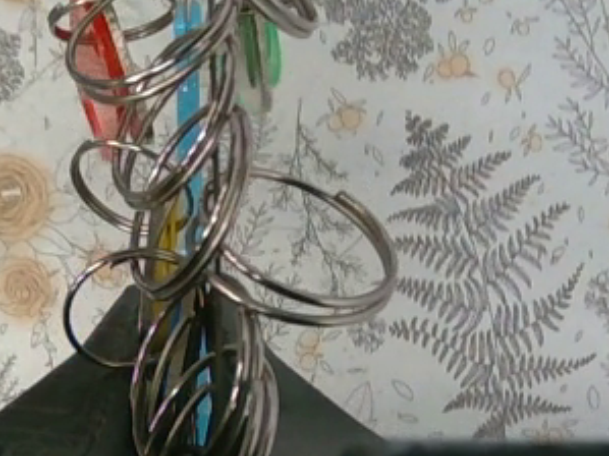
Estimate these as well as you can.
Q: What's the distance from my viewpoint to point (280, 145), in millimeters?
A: ~377mm
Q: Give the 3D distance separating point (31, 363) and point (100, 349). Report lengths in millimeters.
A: ~263mm
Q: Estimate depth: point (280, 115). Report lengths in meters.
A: ~0.378m
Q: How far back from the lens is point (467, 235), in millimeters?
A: ~393mm
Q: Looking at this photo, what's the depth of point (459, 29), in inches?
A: ~15.7in
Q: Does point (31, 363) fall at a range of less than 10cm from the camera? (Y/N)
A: N
